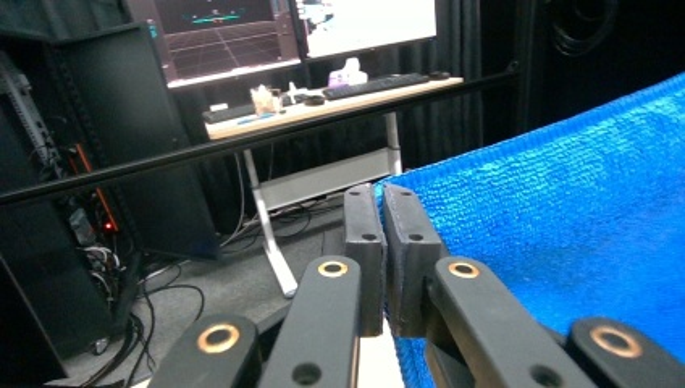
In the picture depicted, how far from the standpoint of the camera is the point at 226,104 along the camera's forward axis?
1.554m

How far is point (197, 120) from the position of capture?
1.548 metres

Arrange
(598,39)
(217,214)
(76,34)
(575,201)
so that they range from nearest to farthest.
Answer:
(575,201) → (598,39) → (76,34) → (217,214)

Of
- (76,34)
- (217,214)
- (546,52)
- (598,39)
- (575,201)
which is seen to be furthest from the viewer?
(217,214)

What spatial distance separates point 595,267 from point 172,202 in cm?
161.6

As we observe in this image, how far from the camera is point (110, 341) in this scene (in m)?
1.360

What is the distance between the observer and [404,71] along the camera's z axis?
7.564 ft

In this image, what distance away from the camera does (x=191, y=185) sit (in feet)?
4.659

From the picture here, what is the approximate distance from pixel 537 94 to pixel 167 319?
1.798 meters

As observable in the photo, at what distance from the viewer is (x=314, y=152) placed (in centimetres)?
211.0

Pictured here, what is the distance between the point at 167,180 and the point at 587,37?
173.0cm

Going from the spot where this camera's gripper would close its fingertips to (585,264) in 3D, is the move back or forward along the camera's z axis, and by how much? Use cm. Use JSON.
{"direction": "forward", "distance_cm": 5.6}

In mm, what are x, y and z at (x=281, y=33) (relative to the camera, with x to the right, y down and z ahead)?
(-263, -695, 1506)

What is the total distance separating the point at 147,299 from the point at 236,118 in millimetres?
965

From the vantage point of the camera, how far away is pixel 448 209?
146 mm

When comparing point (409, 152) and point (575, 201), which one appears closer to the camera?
point (575, 201)

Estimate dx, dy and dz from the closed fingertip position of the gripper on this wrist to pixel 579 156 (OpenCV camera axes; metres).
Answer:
(0.100, -0.025, 0.048)

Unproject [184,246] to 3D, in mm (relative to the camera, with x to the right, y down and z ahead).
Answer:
(-739, 244, 1637)

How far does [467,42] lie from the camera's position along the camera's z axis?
2437mm

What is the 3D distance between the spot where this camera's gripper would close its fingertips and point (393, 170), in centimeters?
179.8

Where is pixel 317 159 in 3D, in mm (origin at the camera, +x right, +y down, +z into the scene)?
(-154, -213, 2133)

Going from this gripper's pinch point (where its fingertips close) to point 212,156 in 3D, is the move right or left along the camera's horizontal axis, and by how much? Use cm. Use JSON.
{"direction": "left", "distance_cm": 38.4}

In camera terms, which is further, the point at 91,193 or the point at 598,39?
the point at 91,193

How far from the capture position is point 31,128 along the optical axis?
1.466 meters

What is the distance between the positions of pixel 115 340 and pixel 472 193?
165.6 cm

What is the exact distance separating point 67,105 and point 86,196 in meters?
0.407

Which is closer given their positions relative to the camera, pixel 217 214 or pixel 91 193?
pixel 91 193
